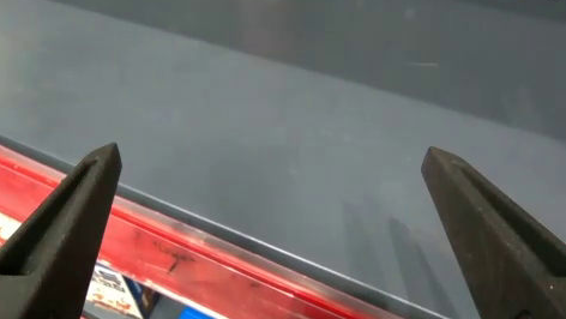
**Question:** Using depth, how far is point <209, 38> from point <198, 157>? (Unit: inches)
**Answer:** The distance is about 5.3in.

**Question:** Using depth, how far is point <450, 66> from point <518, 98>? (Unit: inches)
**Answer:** The distance is about 2.2in.

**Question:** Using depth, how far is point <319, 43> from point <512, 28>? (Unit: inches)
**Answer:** The distance is about 7.1in.

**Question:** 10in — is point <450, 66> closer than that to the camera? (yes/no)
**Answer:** no

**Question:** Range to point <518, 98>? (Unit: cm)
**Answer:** 31.0cm or so.

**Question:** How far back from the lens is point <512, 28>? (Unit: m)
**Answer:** 0.376m from the camera.

